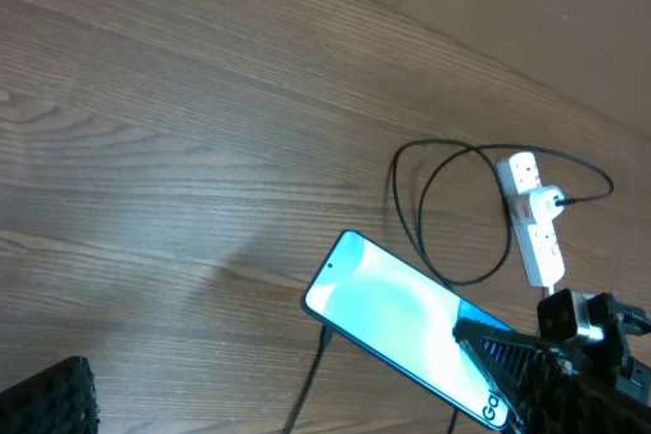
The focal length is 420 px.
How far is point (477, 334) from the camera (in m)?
0.291
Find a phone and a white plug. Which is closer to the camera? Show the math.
Phone: at (370, 295), depth ≈ 29.5 cm
White plug: at (530, 198), depth ≈ 58.9 cm
Compare the depths: 29.5 < 58.9
Closer: phone
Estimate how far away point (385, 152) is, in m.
0.547
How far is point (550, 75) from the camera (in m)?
0.674
